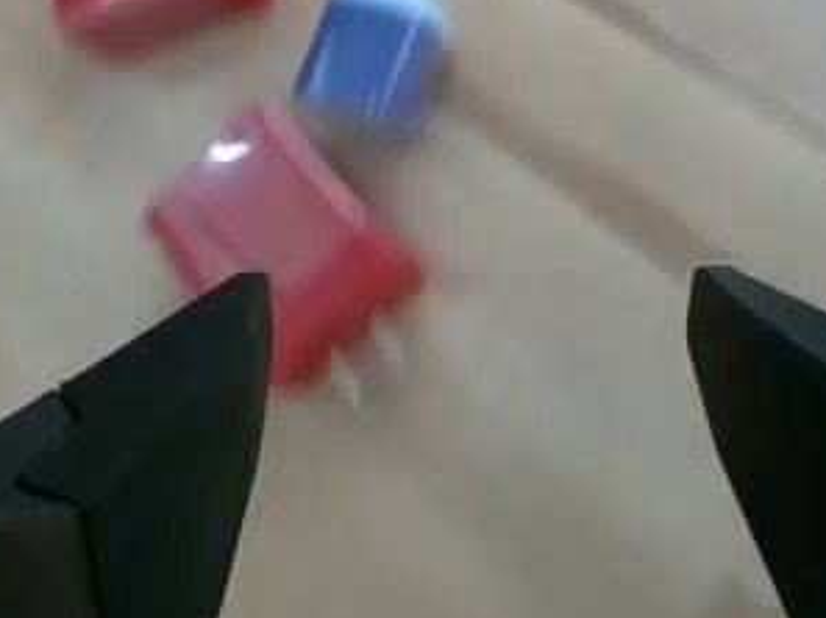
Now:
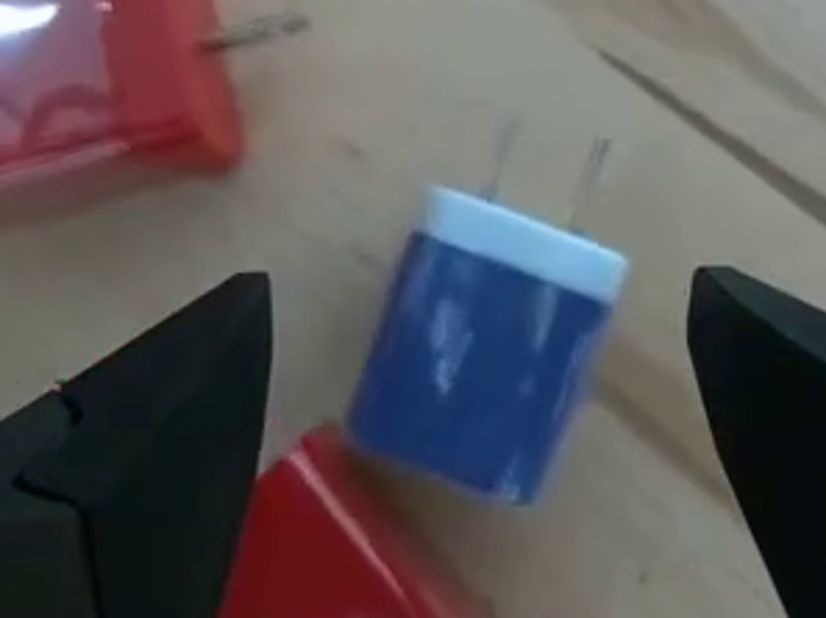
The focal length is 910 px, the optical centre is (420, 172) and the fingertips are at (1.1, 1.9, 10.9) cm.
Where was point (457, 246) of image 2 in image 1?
[358, 2]
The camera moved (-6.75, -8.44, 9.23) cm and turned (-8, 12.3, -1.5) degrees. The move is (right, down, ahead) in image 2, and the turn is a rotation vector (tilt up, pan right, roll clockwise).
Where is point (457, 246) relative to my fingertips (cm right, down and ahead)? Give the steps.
Match in image 1: (358, 2)
Lens distortion: small
With the camera's turn undone = (358, 2) rotated by (8, -12.3, 1.5) degrees = (156, -148)
Parallax in y = -148 - 246 = -394 px
Pixels from centre = -148 - 172 = -320 px
Depth = (focal length × move down - pixels from centre × move ahead) / parallax = (910 × (-8.44) - (-320) × 9.23) / (-394) = (-7680.4 - (-2953.6)) / (-394) = -4726.8 / (-394) = 12.0 cm
Right of the camera = (x - centre x) × depth / focal length = (457 - 420) × 12.0 / 910 = 0.5 cm
Down from the camera = (y - centre y) × depth / focal length = (246 - 172) × 12.0 / 910 = 1.0 cm
Offset = (right, down, depth) - fingertips = (0.5, 1.0, 12.0) - (1.1, 1.9, 10.9) = (-0.6, -0.9, 1.1) cm
Between the fingers? maybe
